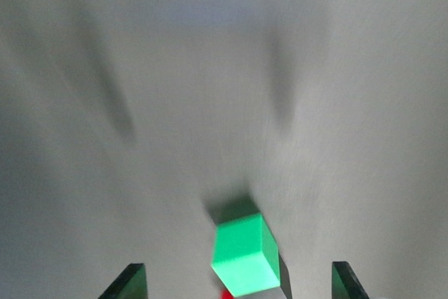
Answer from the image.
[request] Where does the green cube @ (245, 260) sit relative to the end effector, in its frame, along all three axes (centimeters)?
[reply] right: 0.1 centimeters / up: 0.1 centimeters / forward: 2.9 centimeters
